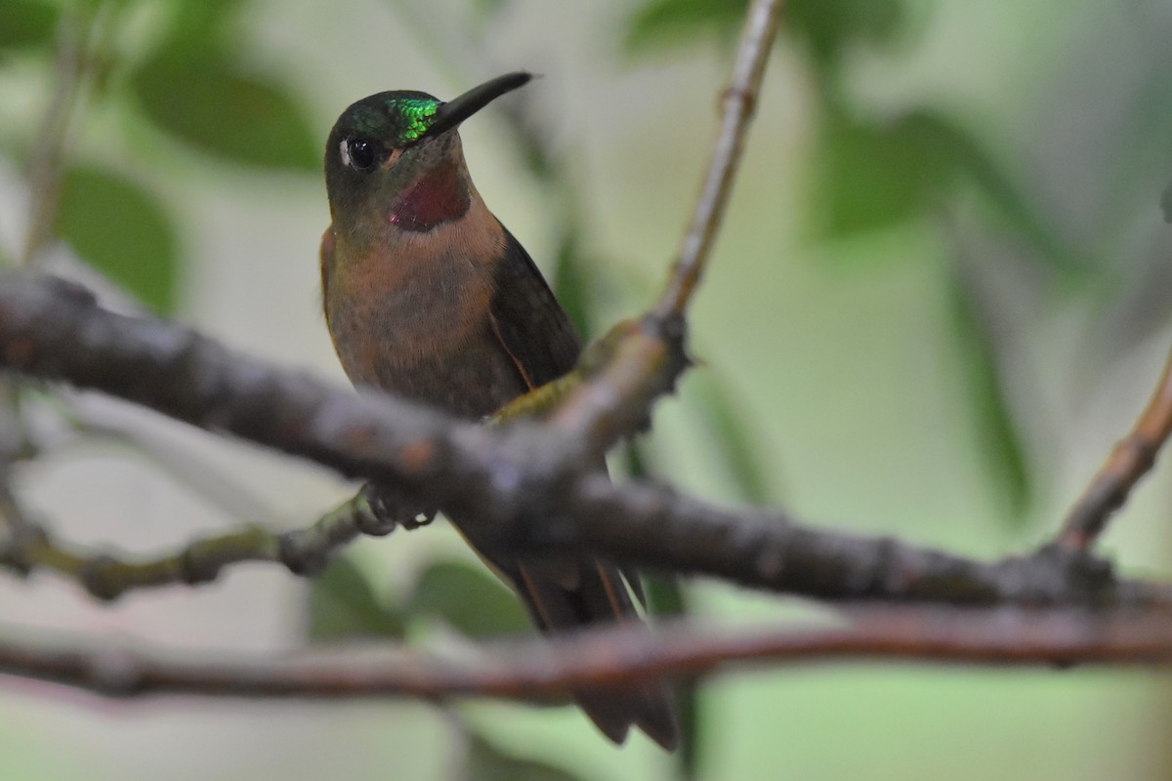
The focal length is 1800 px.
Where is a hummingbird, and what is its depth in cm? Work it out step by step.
Pixel: (462, 330)
Endpoints: (363, 101), (668, 747)
Span in the image = √((668 − 363)² + (747 − 101)²) = 714 px
True span ≈ 10.3 cm
Distance = focal length × true span / span in the image = 1800 × 10.3 / 714 = 26.0 cm
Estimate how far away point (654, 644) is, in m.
0.134
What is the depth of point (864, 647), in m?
0.133
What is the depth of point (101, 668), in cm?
13.4
